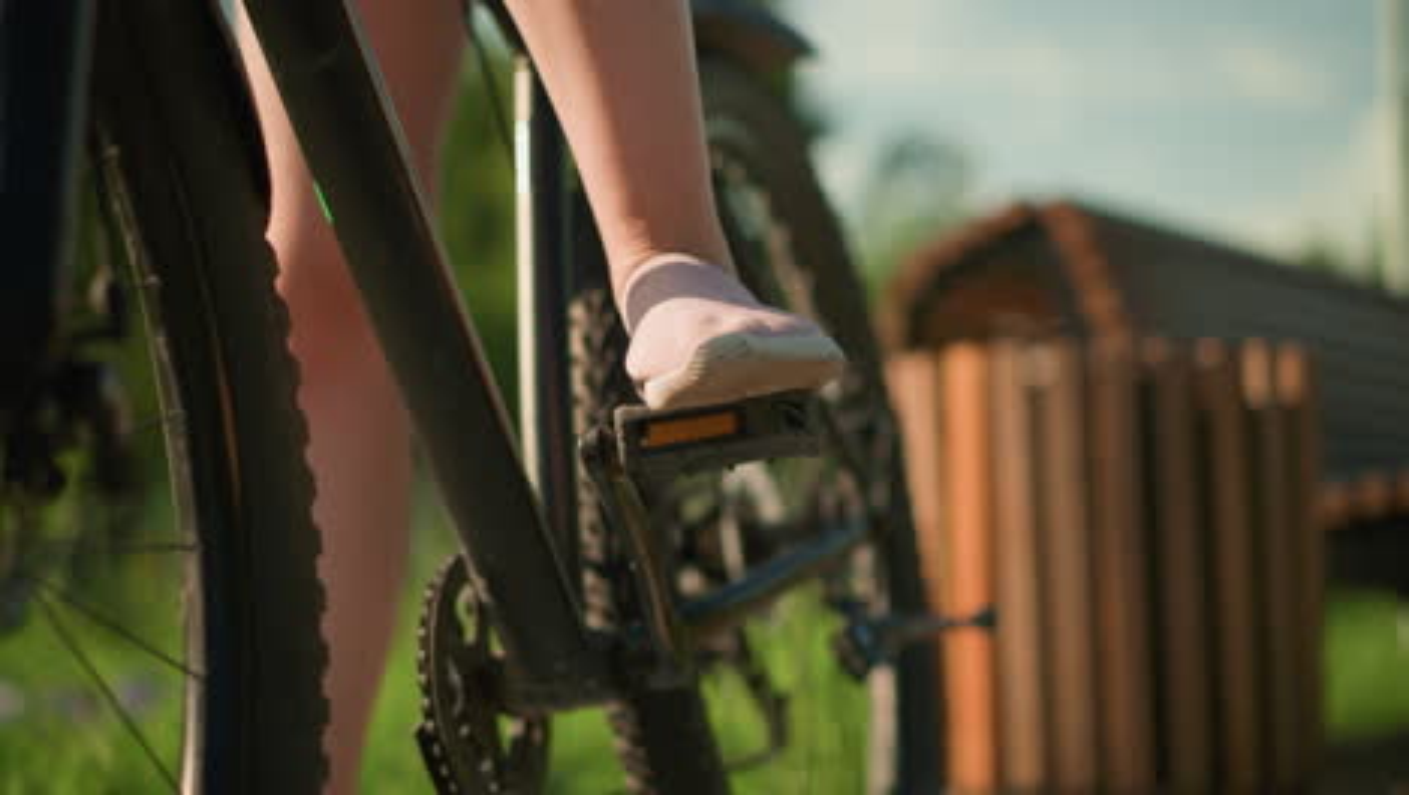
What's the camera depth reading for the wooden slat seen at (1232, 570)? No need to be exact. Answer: 3.2 m
